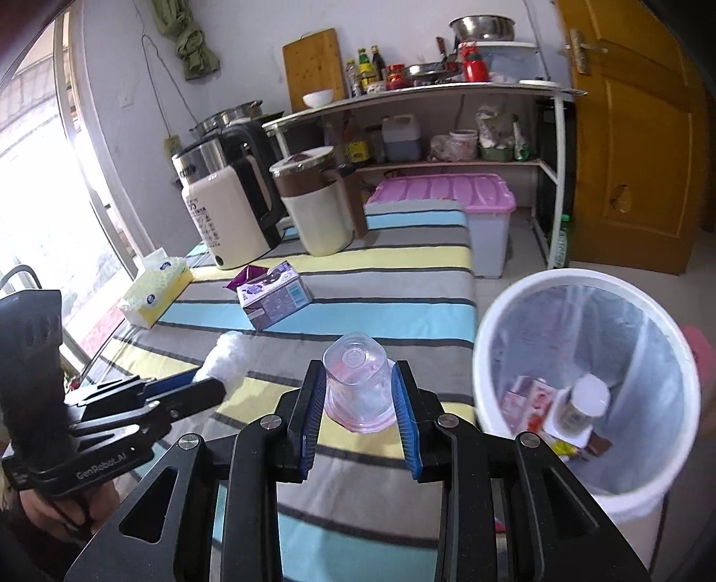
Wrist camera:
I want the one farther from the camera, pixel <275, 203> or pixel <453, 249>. pixel <275, 203>
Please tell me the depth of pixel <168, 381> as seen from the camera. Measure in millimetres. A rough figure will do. 153 mm
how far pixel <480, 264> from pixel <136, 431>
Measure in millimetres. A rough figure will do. 1058 mm
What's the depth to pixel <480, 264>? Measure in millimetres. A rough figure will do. 955 mm
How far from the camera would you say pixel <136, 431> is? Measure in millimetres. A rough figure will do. 89 mm
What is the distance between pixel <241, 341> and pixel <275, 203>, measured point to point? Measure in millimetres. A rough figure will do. 264 mm
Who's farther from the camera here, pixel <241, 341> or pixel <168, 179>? pixel <168, 179>
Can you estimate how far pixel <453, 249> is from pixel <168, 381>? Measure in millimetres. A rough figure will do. 322 mm
